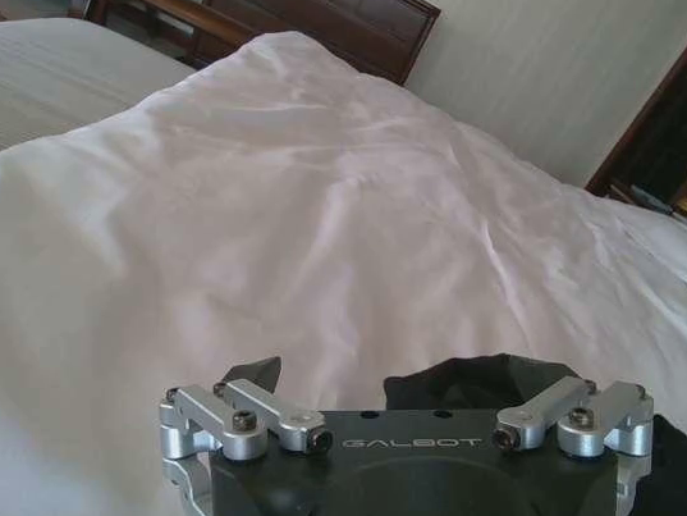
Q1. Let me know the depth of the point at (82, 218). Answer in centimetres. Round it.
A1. Its depth is about 31cm.

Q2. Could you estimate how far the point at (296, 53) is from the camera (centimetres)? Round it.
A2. It's 105cm away.

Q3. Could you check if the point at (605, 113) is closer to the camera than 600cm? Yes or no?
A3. Yes

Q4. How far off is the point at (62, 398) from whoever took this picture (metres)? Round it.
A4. It's roughly 0.21m from the lens.

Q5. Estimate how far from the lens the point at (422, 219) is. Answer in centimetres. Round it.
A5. I'd estimate 59cm.

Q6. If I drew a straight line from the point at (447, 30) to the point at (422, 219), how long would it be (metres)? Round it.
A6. ~2.77m

